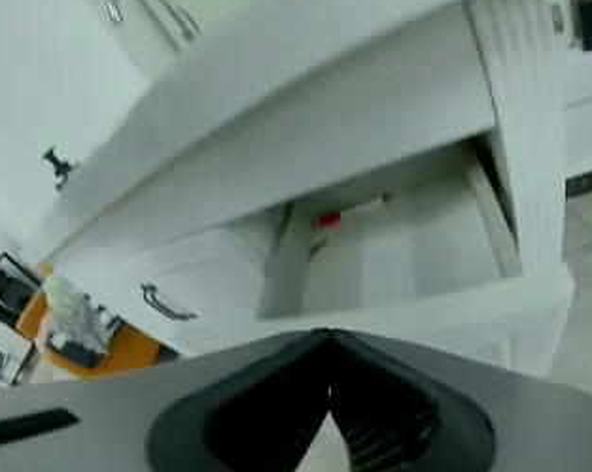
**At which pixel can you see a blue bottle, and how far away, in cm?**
not in frame

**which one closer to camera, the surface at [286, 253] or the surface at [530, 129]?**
the surface at [530, 129]

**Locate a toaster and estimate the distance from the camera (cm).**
no toaster in view

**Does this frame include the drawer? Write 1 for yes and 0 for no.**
1

